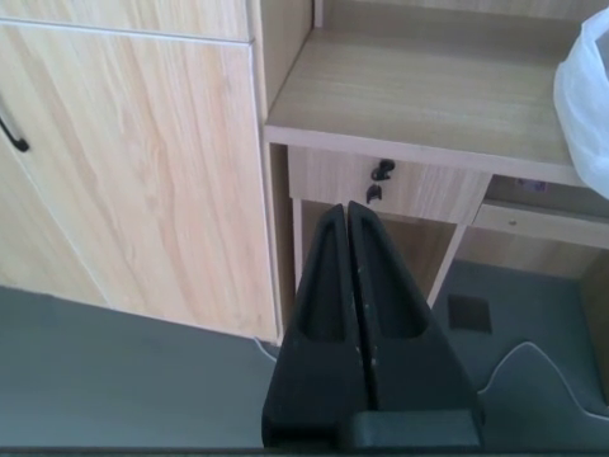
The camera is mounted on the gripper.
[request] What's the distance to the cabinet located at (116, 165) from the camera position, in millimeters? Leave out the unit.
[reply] 674
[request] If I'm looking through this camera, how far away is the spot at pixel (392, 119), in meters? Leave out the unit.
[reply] 0.596
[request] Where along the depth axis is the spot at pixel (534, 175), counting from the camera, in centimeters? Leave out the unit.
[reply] 55.2
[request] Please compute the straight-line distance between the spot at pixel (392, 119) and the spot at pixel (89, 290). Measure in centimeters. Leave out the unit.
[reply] 83.4
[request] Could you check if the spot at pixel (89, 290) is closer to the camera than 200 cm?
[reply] Yes.
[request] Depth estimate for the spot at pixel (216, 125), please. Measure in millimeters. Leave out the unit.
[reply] 584
